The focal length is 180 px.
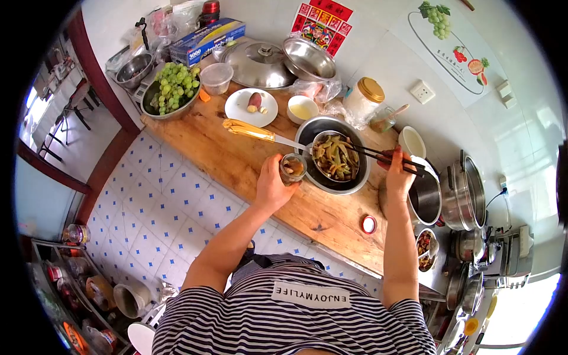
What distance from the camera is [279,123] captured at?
0.586 meters

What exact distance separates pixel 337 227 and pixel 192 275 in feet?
1.414

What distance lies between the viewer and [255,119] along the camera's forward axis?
1.806 feet

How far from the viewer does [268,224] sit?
4.419 feet

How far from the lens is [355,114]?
665mm

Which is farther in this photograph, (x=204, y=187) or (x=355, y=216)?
(x=204, y=187)

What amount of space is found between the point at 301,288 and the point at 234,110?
0.535 m

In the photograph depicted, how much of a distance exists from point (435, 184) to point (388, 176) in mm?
461

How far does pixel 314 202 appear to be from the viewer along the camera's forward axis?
1.793ft

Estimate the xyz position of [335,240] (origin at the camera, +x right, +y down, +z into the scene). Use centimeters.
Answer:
(13.0, 17.2, 53.5)

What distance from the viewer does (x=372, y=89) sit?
1.898ft

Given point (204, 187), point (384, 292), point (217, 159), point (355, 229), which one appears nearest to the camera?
point (384, 292)

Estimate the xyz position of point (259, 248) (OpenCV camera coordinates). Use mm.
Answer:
(-252, 468, 1275)

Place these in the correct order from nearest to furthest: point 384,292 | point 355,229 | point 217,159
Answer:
1. point 384,292
2. point 217,159
3. point 355,229

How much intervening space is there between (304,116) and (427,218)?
63.5 centimetres

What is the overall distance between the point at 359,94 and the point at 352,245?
0.557 meters

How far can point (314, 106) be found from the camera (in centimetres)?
58.1

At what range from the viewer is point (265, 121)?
0.564 m

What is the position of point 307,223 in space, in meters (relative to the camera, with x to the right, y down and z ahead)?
(0.042, 0.113, 0.525)

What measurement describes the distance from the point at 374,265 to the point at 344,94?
699 mm

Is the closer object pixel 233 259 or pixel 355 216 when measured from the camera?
pixel 233 259

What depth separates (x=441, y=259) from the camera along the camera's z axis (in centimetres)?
73.5

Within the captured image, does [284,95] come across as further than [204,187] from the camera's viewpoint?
No
